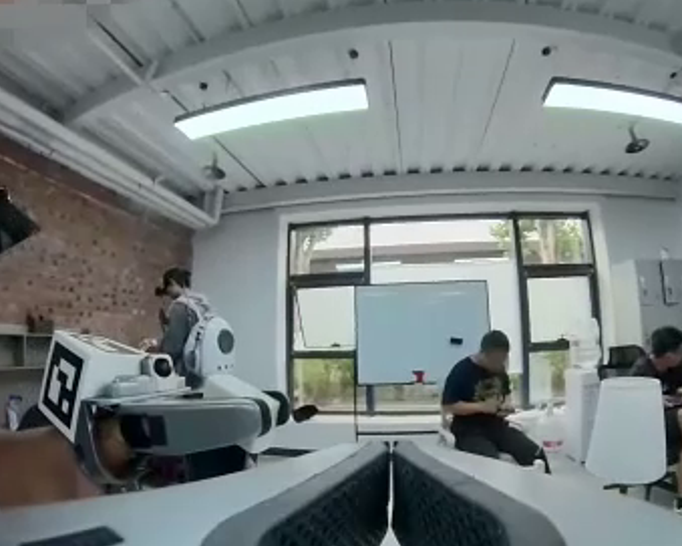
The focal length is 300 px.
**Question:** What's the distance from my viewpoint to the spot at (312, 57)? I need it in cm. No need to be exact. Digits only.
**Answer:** 169

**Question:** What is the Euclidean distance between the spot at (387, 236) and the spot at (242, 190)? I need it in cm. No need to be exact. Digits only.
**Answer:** 176

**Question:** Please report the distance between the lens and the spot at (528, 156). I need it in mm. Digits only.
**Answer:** 2528

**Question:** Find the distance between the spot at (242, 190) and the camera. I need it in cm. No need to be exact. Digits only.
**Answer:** 350

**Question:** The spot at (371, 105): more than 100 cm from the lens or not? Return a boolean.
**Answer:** true

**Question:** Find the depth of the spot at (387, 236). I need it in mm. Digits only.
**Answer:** 3412

